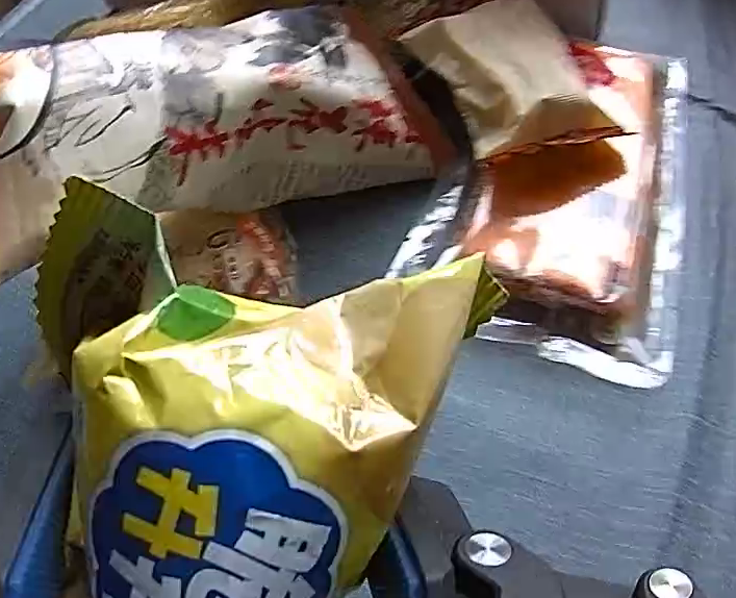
Comparing the spot at 160,190 and the spot at 16,373, the smaller distance from the camera belongs to the spot at 160,190.
Seen from the camera, the spot at 404,237 lies further off than the spot at 1,230 by about 7.8 centimetres.
Depth comparison of the spot at 64,66 and the spot at 364,61: the farther is the spot at 364,61.
From the lens, the spot at 7,379 is about 19.3 centimetres away.
